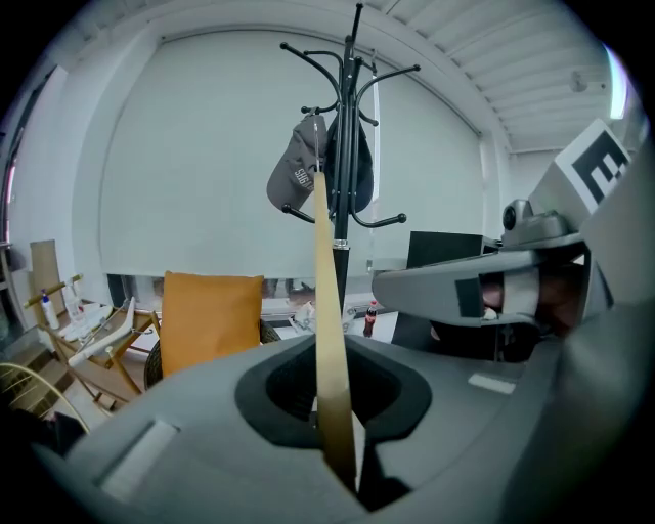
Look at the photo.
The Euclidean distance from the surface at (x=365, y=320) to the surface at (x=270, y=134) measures 117 cm.
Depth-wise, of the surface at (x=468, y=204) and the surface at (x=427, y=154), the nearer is the surface at (x=427, y=154).
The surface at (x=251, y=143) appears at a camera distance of 62 cm.
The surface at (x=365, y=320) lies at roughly 89 cm from the camera.
